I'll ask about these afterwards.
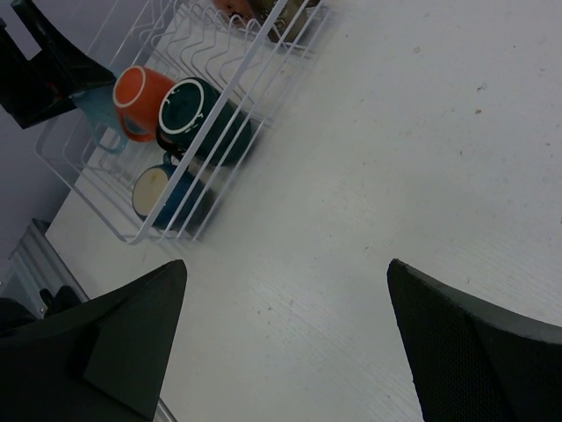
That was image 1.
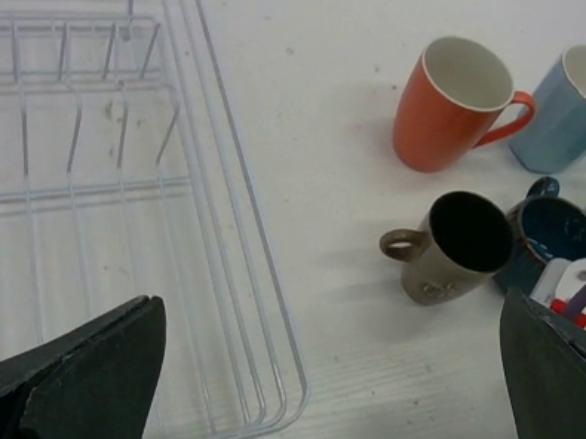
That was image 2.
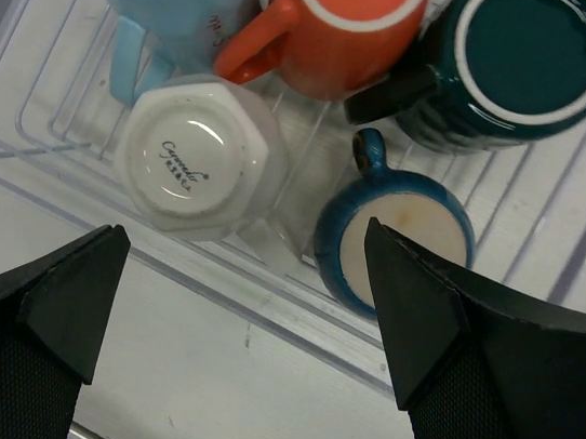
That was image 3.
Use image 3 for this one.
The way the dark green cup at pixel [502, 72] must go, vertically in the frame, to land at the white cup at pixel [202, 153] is down.
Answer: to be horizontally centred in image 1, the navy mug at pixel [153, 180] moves right.
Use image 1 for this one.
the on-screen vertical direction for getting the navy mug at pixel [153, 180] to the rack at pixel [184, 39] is up
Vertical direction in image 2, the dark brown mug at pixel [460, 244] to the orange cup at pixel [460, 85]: up.
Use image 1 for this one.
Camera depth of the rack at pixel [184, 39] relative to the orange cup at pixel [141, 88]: farther.
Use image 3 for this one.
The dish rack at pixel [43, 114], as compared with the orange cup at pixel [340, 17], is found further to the left in the image.
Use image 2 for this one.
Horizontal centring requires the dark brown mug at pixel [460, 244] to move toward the left.
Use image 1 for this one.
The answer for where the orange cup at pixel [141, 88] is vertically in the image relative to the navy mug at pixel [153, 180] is up.
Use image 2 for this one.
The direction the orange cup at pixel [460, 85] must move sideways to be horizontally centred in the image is left.
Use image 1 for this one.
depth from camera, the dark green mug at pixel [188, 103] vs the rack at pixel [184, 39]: closer
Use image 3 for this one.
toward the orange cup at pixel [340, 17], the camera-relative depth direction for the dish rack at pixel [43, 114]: closer
